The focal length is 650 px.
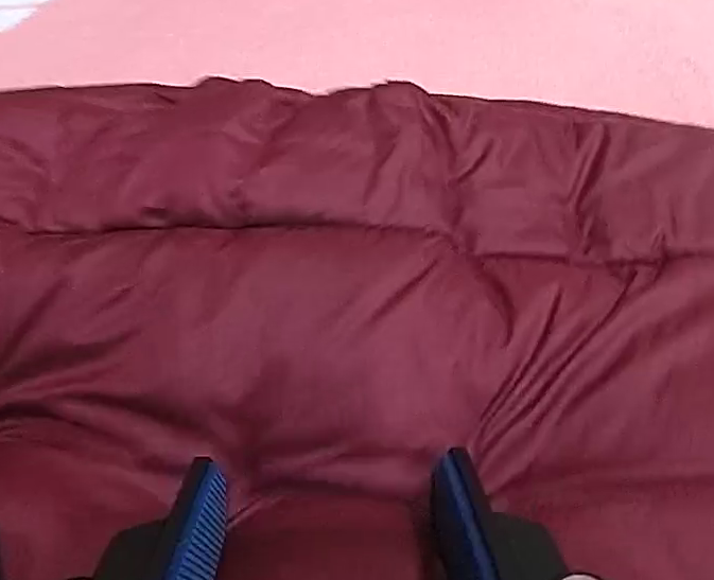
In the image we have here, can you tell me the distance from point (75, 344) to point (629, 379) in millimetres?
129

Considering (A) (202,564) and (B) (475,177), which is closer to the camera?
(A) (202,564)

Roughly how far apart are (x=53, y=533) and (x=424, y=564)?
0.074 meters

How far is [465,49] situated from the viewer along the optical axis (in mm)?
323

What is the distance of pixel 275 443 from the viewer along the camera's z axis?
0.137 m

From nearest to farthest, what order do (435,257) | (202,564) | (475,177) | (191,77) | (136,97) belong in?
(202,564) → (435,257) → (475,177) → (136,97) → (191,77)

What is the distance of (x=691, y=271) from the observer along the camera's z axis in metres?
0.155

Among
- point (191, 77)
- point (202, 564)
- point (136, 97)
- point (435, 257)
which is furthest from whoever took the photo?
point (191, 77)

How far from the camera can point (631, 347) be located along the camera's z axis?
143mm

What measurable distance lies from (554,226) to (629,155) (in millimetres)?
42

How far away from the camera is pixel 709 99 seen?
0.964 ft

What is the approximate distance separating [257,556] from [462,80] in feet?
0.821

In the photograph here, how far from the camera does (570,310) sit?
0.493 feet

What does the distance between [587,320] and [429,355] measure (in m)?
0.040

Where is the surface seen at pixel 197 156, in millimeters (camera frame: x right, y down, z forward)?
(-46, -39, 184)

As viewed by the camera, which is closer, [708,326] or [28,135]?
[708,326]

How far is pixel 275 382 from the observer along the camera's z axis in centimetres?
14.0

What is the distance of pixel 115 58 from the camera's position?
1.087 feet

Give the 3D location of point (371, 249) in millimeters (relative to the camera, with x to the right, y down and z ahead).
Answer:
(4, -10, 159)

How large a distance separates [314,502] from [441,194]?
0.090 m

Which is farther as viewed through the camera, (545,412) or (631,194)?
(631,194)

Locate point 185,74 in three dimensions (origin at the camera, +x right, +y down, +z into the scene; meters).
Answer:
(-0.087, -0.110, 0.314)

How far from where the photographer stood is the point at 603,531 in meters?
0.117
